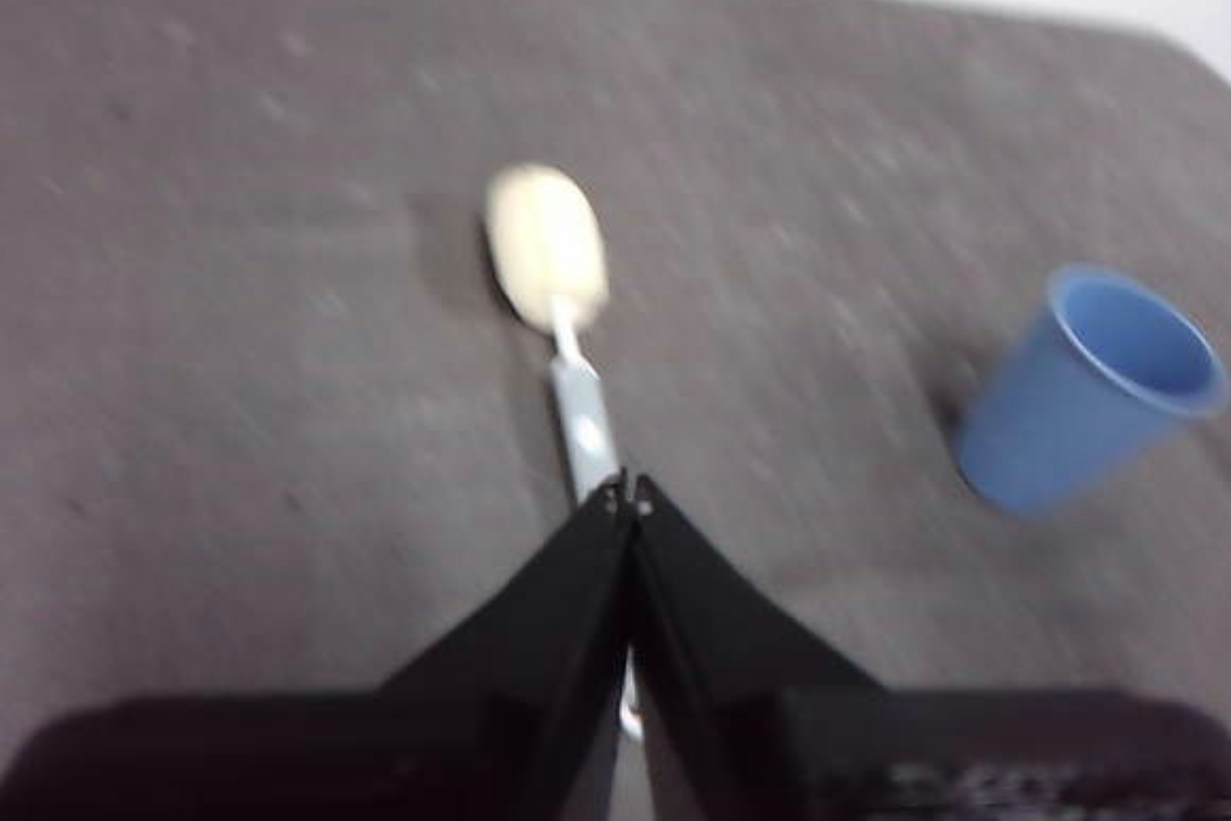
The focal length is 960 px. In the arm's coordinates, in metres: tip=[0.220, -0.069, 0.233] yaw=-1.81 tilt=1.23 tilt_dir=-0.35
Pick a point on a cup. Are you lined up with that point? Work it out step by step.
Cup: pixel (1089, 391)
Spot straight below the gripper: below the picture
Error right in the picture: about 0.236 m
Error up in the picture: about 0.198 m
Picture right, in the arm's axes = (cos(yaw), sin(yaw)) = (cos(-1.81), sin(-1.81)) = (-0.237, -0.972)
Picture up, in the arm's axes = (-sin(yaw), cos(yaw)) = (0.972, -0.237)
Move = error right * picture right + error up * picture up = 0.236 * (-0.237, -0.972) + 0.198 * (0.972, -0.237) = (0.137, -0.276) m
Target = tip + move = (0.220, -0.069) + (0.137, -0.276) = (0.357, -0.345) m
Length of the move = sqrt(0.137^2 + (-0.276)^2) = 0.308 m
Lined up (within 0.02 m)? 0.308 >= 0.02, so no
